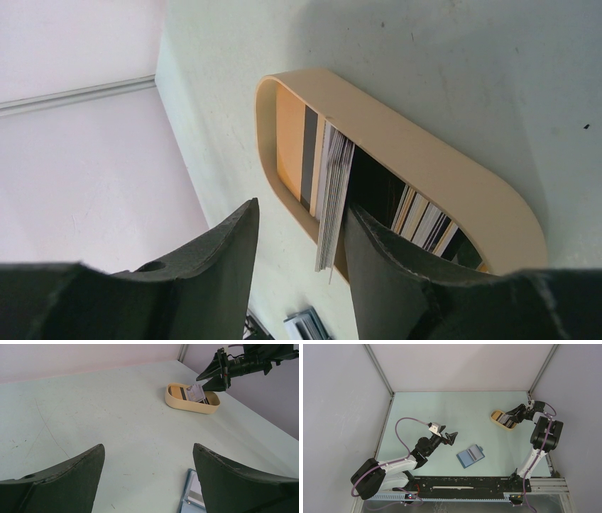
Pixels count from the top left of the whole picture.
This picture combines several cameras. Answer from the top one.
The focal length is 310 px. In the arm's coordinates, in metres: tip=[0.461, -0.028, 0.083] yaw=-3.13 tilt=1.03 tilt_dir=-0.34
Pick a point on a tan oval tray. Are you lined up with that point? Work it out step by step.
Tan oval tray: at (426, 163)
Spot straight below the gripper: (399, 163)
Error right in the picture: about 0.033 m
Error up in the picture: about 0.028 m
Picture right, in the arm's axes = (cos(yaw), sin(yaw)) = (cos(-3.13), sin(-3.13)) = (-1.000, -0.012)
Picture up, in the arm's axes = (-sin(yaw), cos(yaw)) = (0.012, -1.000)
Move = error right * picture right + error up * picture up = 0.033 * (-1.000, -0.012) + 0.028 * (0.012, -1.000) = (-0.033, -0.028) m
Goal = tip + move = (0.461, -0.028) + (-0.033, -0.028) = (0.428, -0.056) m
Length of the move = sqrt((-0.033)^2 + (-0.028)^2) = 0.043 m
Lined up (within 0.02 m)? 0.043 >= 0.02, so no
